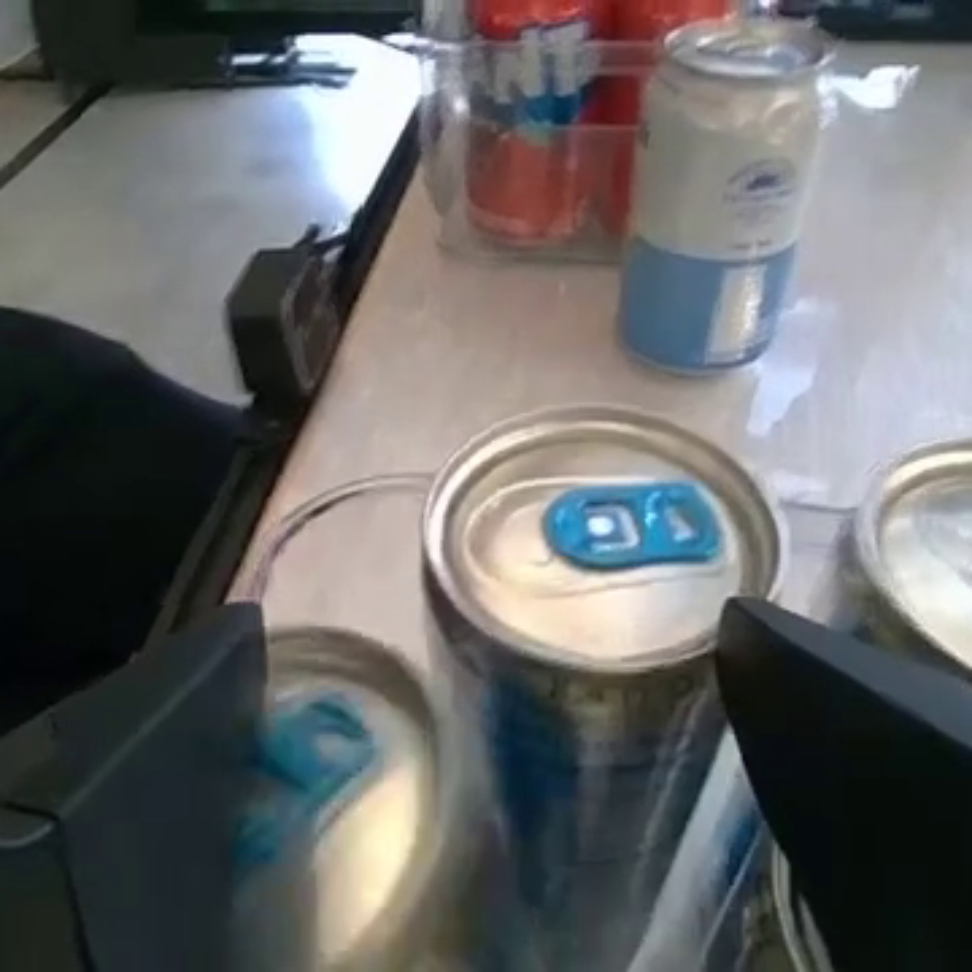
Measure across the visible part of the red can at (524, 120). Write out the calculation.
True span ≈ 4.8 cm
Edge pixels: (475, 119), (585, 123)
Apparent span = √((585 − 475)² + (123 − 119)²) = 110 px
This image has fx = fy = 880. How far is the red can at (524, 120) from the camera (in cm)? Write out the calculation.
Depth = focal length × true span / apparent span = 880 × 4.8 / 110 = 38.4 cm
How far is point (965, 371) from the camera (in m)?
0.342
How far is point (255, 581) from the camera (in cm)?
28.7
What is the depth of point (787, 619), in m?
0.098
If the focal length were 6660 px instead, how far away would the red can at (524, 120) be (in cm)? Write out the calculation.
Depth = focal length × true span / apparent span = 6660 × 4.8 / 110 = 290.6 cm
